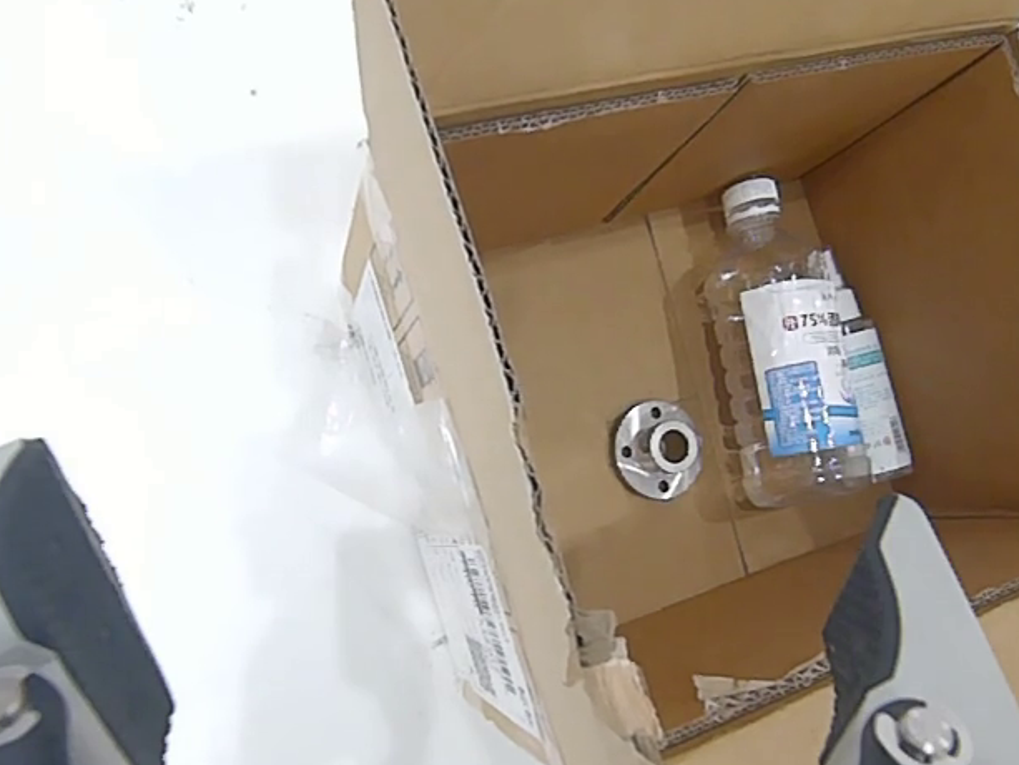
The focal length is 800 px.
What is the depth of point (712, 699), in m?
0.300
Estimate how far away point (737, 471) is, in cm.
46.9
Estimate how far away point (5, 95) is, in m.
0.387
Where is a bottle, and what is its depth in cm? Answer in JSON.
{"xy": [772, 308], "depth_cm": 42.0}
